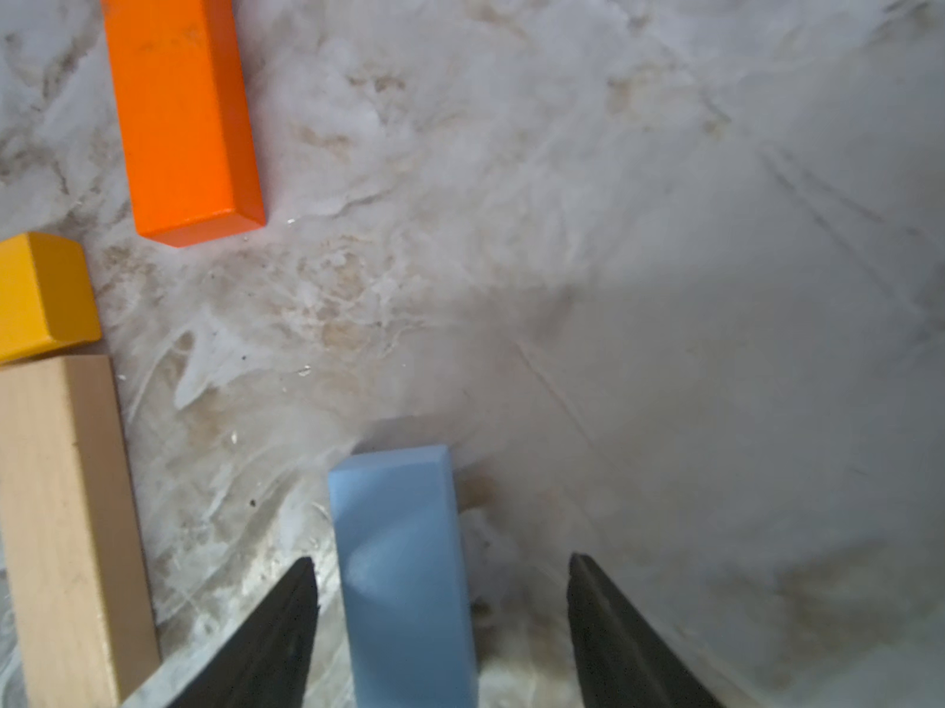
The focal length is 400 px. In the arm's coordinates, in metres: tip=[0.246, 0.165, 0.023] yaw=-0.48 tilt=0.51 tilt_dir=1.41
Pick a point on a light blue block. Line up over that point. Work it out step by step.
Light blue block: pixel (397, 539)
Going straight down, the gripper lands at: (447, 578)
Error right in the picture ≈ -0.011 m
Error up in the picture ≈ 0.010 m
Picture right, in the arm's axes = (cos(yaw), sin(yaw)) = (cos(-0.48), sin(-0.48)) = (0.887, -0.462)
Picture up, in the arm's axes = (-sin(yaw), cos(yaw)) = (0.462, 0.887)
Move = error right × picture right + error up × picture up = -0.011 × (0.887, -0.462) + 0.010 × (0.462, 0.887) = (-0.005, 0.014) m
Goal = tip + move = (0.246, 0.165) + (-0.005, 0.014) = (0.241, 0.179) m
Distance to move = √((-0.005)² + 0.014²) = 0.015 m
Already lined up (within 0.02 m)? 0.015 < 0.02, so yes
